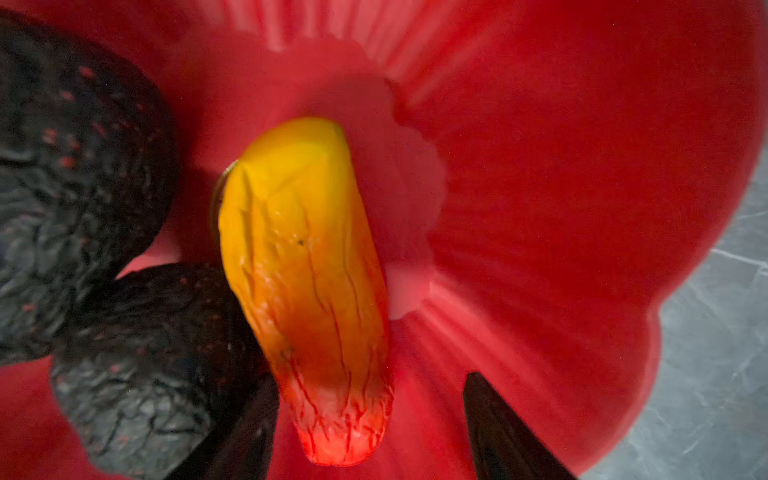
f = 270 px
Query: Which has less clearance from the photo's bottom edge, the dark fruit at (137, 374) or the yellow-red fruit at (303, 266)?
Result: The dark fruit
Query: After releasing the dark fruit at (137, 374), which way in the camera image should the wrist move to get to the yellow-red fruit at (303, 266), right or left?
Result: Right
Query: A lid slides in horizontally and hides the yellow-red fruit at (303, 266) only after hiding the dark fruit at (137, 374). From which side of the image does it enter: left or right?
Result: Left
